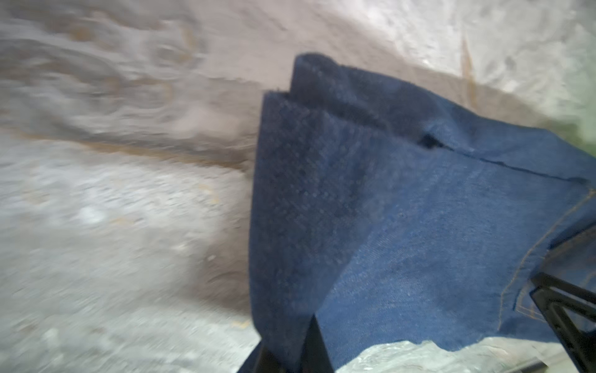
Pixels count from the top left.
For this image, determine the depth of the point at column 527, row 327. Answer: Roughly 28.4 cm from the viewpoint.
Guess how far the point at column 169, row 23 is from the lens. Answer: About 9.9 cm.
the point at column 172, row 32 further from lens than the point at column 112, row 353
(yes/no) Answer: No
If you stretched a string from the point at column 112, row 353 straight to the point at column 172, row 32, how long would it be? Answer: Approximately 19.6 cm.
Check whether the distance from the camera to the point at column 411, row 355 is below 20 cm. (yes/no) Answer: No
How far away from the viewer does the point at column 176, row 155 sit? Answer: That's 11.7 cm.
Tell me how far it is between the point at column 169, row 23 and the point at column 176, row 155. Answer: approx 5.9 cm
